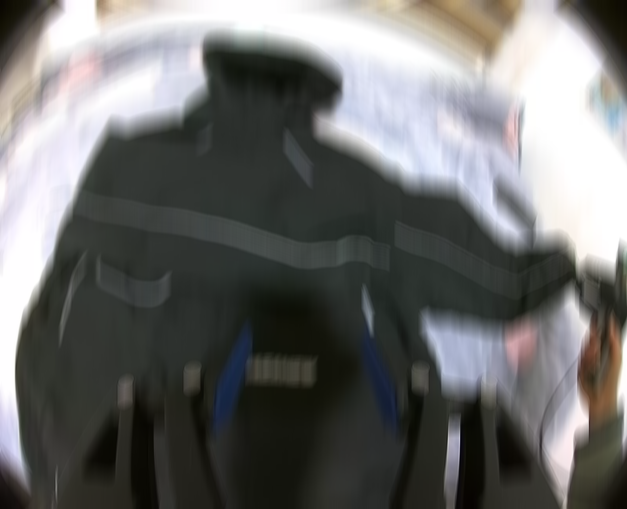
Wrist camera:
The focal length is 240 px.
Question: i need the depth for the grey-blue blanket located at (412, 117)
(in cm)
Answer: 48.6 centimetres

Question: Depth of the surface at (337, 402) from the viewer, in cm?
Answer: 21.2 centimetres

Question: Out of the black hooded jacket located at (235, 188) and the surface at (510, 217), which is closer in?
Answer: the black hooded jacket located at (235, 188)

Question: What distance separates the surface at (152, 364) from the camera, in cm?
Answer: 18.6 centimetres

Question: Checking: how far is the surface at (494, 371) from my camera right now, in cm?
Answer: 28.0 centimetres

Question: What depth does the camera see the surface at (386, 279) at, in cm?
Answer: 27.8 centimetres

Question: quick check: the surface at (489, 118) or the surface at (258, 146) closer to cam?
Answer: the surface at (258, 146)

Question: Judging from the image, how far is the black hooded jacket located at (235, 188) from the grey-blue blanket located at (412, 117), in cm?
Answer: 48.8 centimetres

